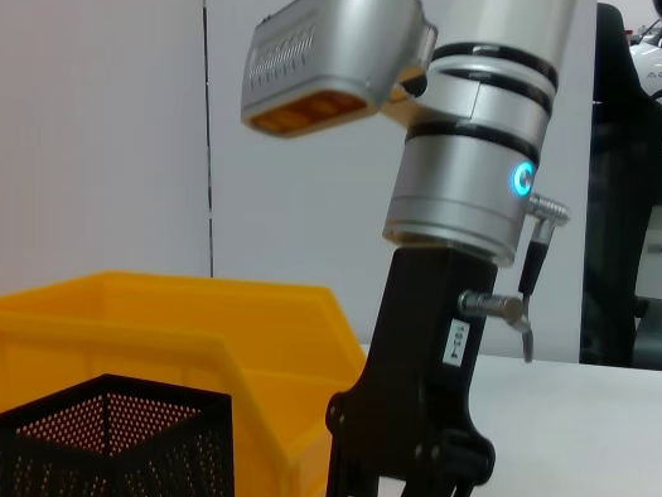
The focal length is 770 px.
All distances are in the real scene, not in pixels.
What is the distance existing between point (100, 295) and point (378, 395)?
1.052ft

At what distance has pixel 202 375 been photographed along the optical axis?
0.38m

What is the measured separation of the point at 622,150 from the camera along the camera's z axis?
4.928ft

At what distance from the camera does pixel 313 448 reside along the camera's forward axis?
1.295 ft

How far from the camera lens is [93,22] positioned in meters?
0.67

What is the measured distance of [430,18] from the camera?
30.36 inches

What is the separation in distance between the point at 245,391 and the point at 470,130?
0.17m

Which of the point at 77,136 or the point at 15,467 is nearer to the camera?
the point at 15,467

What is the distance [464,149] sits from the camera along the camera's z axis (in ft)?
0.93

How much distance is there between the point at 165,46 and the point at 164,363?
47.1 centimetres

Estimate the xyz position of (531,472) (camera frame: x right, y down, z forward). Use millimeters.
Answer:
(129, 145, 503)

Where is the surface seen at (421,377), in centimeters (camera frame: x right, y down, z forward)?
(3.2, 4.6, 27.4)

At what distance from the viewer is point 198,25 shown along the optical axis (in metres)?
0.83

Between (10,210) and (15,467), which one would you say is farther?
(10,210)

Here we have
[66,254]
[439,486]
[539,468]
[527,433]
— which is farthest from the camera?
[66,254]

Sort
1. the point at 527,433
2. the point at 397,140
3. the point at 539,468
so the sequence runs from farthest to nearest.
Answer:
the point at 397,140 > the point at 527,433 > the point at 539,468

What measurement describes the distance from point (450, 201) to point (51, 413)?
18.6 cm

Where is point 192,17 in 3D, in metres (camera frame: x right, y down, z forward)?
(-0.146, -0.244, 0.816)

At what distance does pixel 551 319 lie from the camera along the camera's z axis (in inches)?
30.62

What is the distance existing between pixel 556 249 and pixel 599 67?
0.81 m

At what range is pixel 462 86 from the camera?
0.28 m

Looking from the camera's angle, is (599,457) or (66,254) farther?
(66,254)

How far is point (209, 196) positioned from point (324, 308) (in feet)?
1.35
